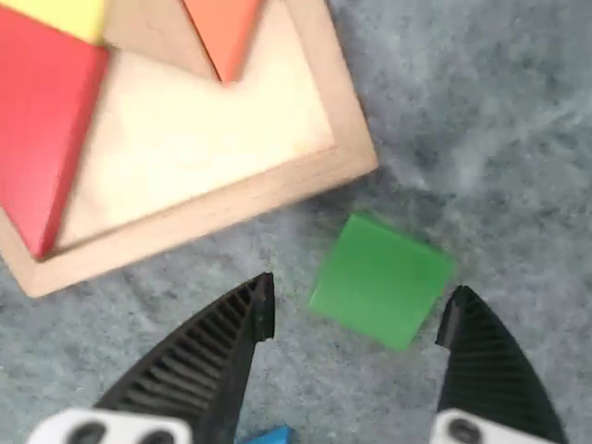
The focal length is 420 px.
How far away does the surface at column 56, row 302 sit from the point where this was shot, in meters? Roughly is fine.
The depth is 0.15 m.
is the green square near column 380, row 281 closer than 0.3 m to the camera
yep
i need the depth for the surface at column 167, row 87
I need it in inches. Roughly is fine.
Roughly 5 in from the viewpoint.
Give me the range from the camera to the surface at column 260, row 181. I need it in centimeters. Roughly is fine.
Around 13 cm.
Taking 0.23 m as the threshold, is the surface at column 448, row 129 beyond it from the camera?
nope
